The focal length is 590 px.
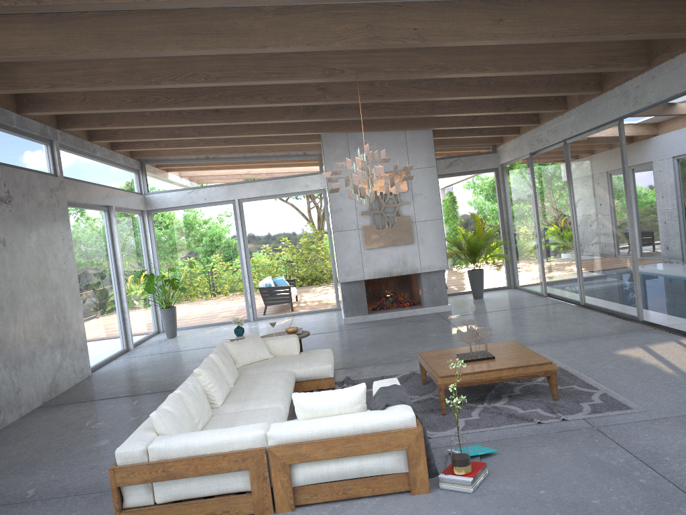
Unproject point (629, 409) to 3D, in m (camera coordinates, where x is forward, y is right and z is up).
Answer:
(4.75, 2.29, -1.21)

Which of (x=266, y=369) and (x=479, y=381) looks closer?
(x=479, y=381)

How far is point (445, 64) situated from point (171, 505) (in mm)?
5316

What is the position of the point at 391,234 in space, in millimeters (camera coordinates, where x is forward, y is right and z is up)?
(10908, 892, 424)

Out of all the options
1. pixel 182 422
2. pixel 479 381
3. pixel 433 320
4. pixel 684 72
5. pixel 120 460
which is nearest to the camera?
pixel 120 460

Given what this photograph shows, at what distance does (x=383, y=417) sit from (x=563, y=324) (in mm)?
5584

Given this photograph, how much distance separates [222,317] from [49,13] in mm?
8404

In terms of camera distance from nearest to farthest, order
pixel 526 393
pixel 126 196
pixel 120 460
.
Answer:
pixel 120 460 → pixel 526 393 → pixel 126 196

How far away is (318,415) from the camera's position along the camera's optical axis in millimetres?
3897

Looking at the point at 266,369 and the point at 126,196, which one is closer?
the point at 266,369

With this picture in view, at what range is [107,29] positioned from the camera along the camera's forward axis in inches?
216

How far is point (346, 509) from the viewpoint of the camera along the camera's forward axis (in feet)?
12.0

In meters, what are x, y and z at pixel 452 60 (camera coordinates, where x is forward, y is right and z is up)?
(6.74, 1.24, 2.24)

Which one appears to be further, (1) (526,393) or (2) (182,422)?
(1) (526,393)

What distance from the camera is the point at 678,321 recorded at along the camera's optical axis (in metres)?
7.77

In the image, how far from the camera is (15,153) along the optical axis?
776cm

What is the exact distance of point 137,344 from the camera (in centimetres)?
1153

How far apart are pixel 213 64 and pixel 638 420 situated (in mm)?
5475

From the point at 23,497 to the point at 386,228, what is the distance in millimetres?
7556

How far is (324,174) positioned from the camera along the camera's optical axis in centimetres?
539

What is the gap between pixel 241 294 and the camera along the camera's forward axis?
42.8ft

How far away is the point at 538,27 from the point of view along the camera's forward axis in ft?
18.3

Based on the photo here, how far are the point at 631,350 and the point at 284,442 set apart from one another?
15.1 feet
